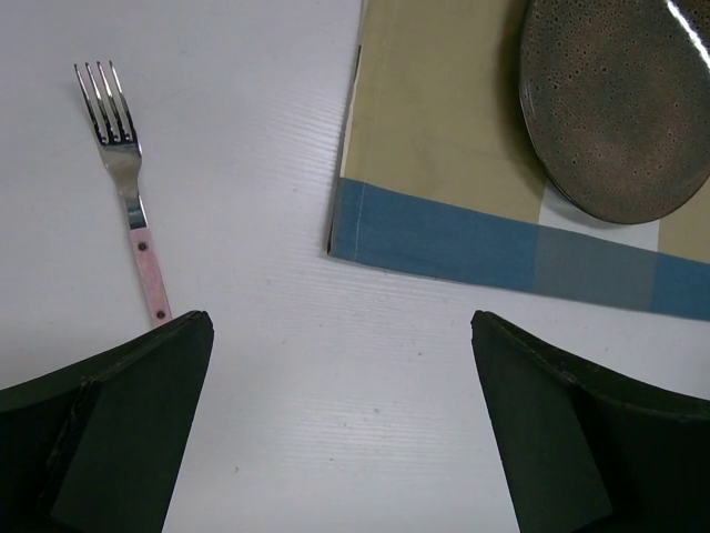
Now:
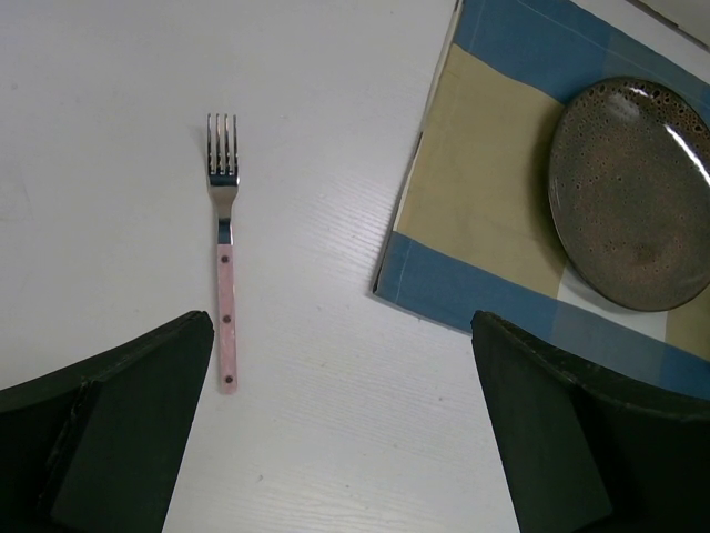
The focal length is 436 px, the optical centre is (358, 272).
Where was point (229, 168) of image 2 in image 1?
[124, 132]
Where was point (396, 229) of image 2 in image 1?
[344, 174]
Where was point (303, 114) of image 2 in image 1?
[205, 45]
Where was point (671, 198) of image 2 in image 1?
[665, 83]
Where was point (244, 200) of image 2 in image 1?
[151, 167]
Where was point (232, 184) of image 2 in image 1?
[133, 155]
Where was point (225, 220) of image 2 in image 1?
[134, 202]
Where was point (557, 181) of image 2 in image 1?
[530, 84]
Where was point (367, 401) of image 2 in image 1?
[339, 371]
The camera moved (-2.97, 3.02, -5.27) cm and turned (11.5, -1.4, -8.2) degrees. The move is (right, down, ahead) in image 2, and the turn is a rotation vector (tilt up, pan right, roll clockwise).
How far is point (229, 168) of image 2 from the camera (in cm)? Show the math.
Match in image 1: (124, 132)
Lens distortion: small
With the camera's turn undone = (124, 132) rotated by (-11.5, 1.4, 8.2) degrees = (163, 196)
Disparity in x = 163 - 229 = -66 px
Pixels from centre = 163 - 358 = -195 px
Depth = (focal length × move right - pixels from centre × move ahead) / disparity = (436 × (-2.97) - (-195) × (-5.27)) / (-66) = (-1294.92 - 1027.65) / (-66) = -2322.57 / (-66) = 35.2 cm
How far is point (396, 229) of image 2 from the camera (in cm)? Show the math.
Match in image 1: (344, 174)
Lens distortion: small
With the camera's turn undone = (344, 174) rotated by (-11.5, 1.4, 8.2) degrees = (362, 263)
Disparity in x = 362 - 396 = -34 px
Pixels from centre = 362 - 358 = 4 px
Depth = (focal length × move right - pixels from centre × move ahead) / disparity = (436 × (-2.97) - 4 × (-5.27)) / (-34) = (-1294.92 - (-21.08)) / (-34) = -1273.84 / (-34) = 37.5 cm
